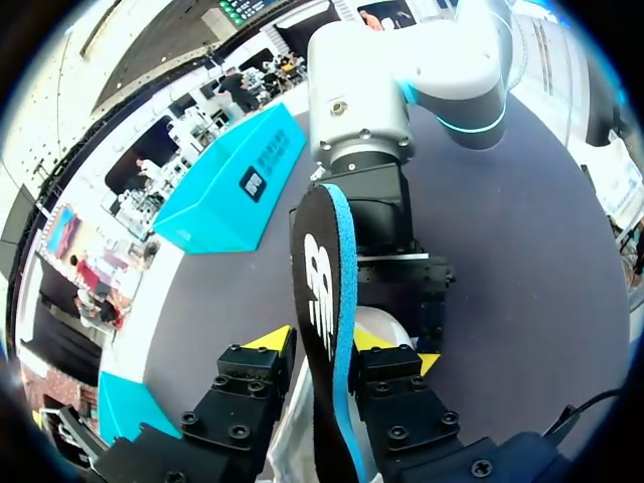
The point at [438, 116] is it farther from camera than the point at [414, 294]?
Yes.
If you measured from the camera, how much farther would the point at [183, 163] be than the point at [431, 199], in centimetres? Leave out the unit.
344.5
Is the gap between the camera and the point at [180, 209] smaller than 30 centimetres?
No.
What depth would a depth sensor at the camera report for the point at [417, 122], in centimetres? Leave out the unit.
38.2
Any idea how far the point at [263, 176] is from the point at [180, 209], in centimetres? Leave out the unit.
29.9
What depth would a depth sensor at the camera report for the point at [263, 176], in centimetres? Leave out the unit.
39.5
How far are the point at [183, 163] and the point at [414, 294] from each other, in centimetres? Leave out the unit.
505.5
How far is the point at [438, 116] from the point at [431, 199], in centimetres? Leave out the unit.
12.4
